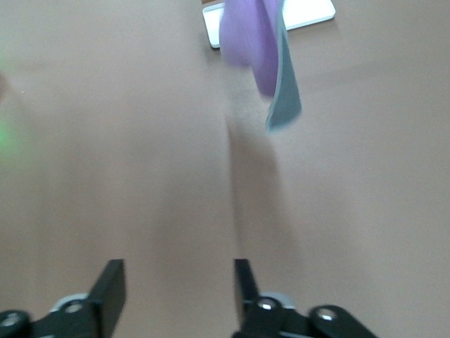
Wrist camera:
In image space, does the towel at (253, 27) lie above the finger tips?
yes
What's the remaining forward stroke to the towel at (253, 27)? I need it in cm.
16.5 cm
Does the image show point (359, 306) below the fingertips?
yes
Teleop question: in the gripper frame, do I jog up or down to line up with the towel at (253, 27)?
up
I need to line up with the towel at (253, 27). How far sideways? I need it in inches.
right by 2.5 in
